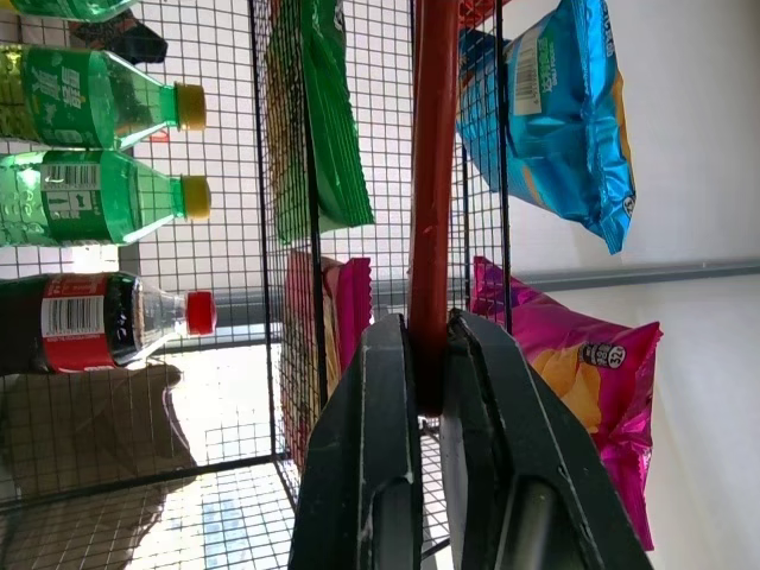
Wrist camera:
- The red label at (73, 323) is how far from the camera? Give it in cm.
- 26.3 centimetres
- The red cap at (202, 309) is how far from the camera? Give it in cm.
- 29.9 centimetres
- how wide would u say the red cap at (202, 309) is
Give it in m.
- 0.018 metres
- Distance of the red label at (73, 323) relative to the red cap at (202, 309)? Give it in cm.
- 7.1 centimetres
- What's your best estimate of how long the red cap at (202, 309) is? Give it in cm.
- 2.8 centimetres
